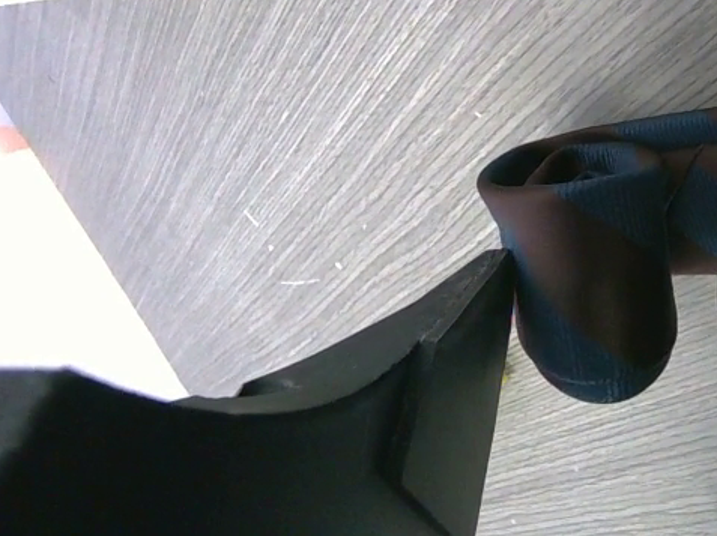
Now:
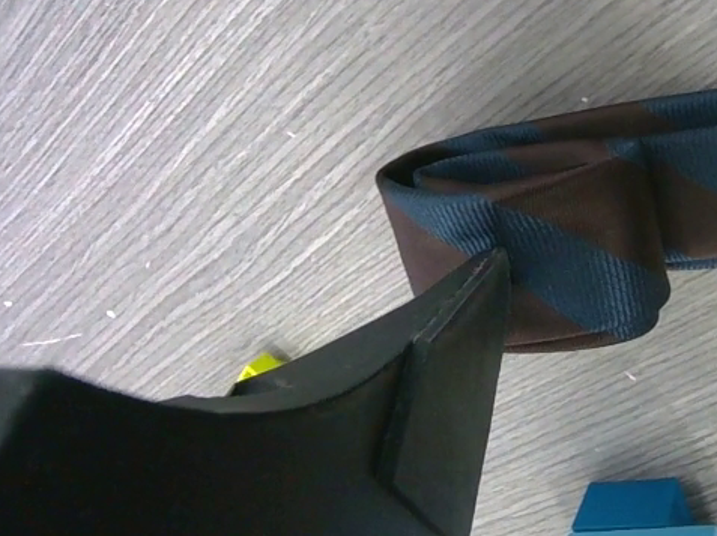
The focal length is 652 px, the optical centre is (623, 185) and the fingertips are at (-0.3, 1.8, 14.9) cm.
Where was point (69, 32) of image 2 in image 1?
[310, 19]
